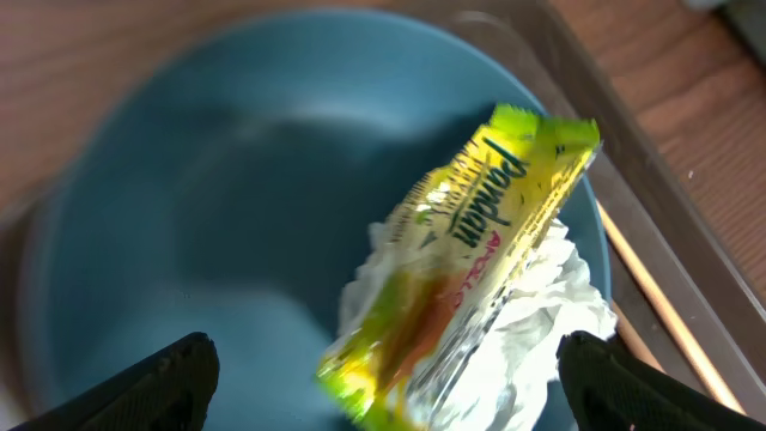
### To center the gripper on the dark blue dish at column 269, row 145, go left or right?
left

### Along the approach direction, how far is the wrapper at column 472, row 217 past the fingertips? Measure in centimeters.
5.5 cm

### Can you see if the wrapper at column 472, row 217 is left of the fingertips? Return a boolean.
false

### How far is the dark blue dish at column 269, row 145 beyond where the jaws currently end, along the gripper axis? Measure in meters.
0.105 m

